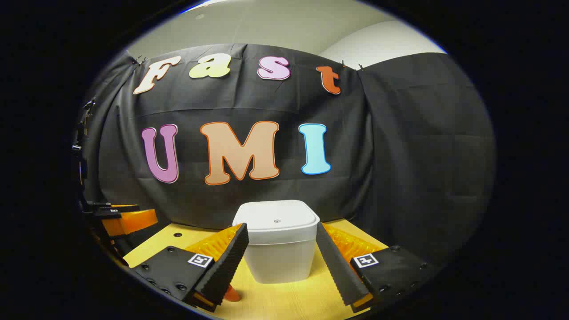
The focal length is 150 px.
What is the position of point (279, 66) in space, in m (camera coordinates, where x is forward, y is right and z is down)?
(0.631, -0.030, -0.637)

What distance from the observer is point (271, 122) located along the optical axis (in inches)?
24.62

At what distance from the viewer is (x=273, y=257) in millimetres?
261

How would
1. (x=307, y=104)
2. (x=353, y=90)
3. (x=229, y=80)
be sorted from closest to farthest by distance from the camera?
1. (x=229, y=80)
2. (x=307, y=104)
3. (x=353, y=90)

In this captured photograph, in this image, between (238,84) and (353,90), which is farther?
(353,90)

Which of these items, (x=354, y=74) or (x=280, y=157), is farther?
(x=354, y=74)

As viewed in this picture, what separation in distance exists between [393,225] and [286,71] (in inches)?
47.71

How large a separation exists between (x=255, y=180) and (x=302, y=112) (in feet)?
1.486

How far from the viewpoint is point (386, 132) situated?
661 mm

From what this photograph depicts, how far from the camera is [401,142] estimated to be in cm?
57.7

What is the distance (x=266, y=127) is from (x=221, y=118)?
8.23 inches

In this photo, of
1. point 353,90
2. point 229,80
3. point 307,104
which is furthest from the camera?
point 353,90

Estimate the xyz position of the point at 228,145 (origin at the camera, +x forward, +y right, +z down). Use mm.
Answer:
(560, -234, -93)

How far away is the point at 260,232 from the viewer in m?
0.250

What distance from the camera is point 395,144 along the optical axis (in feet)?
2.002

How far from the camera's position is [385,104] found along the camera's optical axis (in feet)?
2.056

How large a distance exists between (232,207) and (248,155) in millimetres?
292

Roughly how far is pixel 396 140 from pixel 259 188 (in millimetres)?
795

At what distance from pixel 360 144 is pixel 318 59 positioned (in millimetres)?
723

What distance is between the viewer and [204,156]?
21.04 inches

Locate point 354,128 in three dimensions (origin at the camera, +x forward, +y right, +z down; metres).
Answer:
(0.737, 0.404, -0.238)

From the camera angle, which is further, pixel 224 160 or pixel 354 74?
pixel 354 74

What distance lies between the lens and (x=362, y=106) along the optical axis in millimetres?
744
